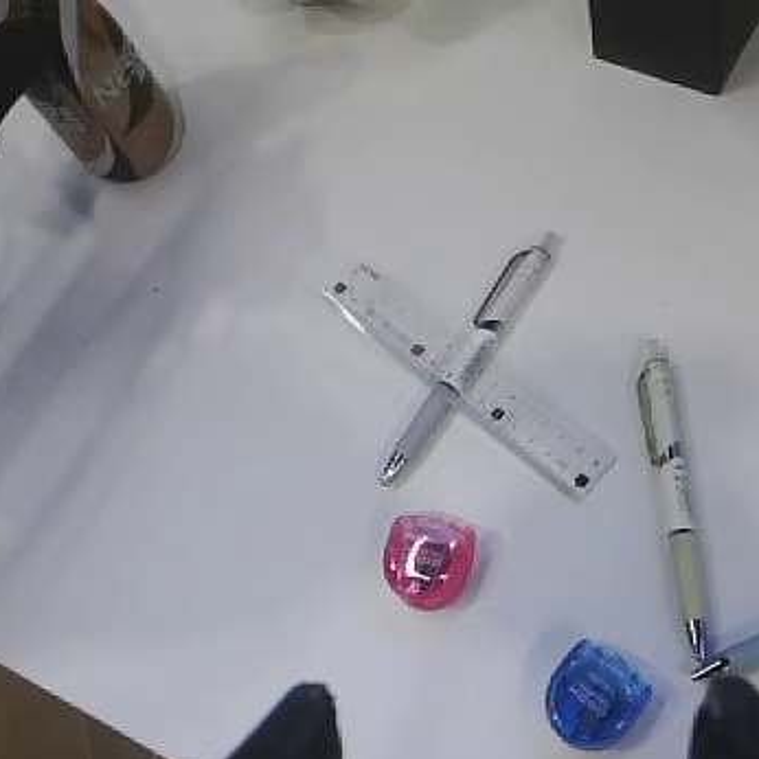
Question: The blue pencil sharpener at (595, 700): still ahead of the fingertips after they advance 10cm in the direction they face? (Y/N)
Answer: Y

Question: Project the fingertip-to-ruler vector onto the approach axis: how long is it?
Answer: 36.6cm

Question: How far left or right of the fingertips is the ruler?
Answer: Right: 0.8cm

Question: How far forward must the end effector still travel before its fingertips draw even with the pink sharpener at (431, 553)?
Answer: 31.0cm

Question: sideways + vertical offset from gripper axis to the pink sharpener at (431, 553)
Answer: Left: 2.8cm, down: 14.5cm

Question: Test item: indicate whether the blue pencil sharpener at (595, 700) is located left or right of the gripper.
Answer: Right

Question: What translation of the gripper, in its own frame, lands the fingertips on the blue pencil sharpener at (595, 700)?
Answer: Right: 3.8cm, down: 18.3cm, forward: 25.4cm

